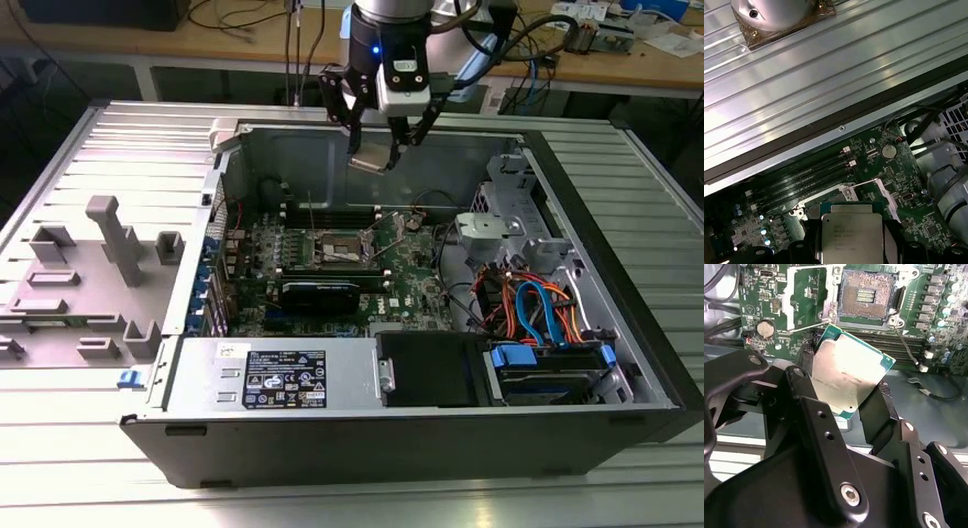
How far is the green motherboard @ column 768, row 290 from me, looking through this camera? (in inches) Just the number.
10.4
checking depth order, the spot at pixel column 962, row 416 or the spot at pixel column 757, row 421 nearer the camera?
spot at pixel column 757, row 421
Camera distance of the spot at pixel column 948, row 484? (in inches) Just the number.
4.1
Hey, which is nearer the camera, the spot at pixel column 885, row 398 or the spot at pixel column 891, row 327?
spot at pixel column 885, row 398
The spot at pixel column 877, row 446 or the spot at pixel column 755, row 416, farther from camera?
spot at pixel column 755, row 416
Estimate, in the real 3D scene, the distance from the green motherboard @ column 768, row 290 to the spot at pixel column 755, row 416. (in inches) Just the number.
5.6
